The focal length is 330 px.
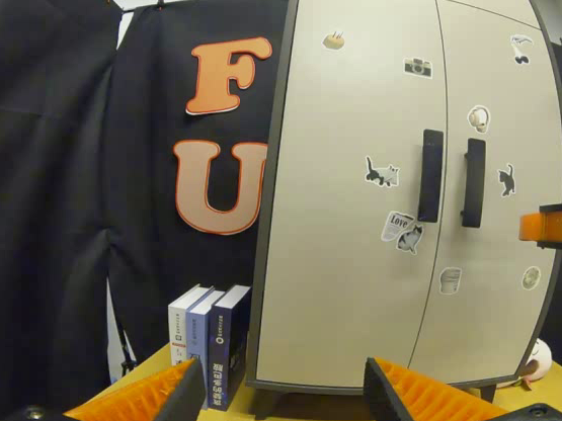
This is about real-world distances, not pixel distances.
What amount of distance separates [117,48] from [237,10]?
1.598 ft

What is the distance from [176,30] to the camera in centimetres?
99.3

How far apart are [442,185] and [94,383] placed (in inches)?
53.18

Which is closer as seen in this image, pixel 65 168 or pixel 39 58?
pixel 39 58

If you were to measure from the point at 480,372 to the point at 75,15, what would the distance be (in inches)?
58.42

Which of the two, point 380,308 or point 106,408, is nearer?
point 106,408

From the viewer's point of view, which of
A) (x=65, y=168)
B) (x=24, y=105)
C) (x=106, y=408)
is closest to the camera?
(x=106, y=408)

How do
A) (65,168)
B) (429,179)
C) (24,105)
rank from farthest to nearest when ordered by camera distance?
(65,168) → (24,105) → (429,179)

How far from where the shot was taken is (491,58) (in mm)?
440

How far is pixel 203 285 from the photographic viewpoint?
3.353 ft

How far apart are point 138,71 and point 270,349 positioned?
109.5 centimetres

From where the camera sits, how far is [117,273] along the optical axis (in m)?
1.041

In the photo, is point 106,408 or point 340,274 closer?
point 106,408

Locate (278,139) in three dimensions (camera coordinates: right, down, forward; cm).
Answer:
(-0.3, -12.2, 47.5)

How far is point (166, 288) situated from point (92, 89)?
839 mm

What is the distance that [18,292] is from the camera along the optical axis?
64.2 centimetres

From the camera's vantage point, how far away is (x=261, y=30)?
973mm

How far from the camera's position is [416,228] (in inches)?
18.13

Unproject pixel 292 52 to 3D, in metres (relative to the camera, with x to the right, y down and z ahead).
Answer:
(0.017, -0.292, 0.470)

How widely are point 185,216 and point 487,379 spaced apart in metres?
0.950

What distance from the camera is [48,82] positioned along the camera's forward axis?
0.677m

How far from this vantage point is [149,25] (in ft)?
3.273

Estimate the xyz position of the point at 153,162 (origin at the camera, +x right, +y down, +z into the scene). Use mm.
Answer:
(-436, -185, 1034)
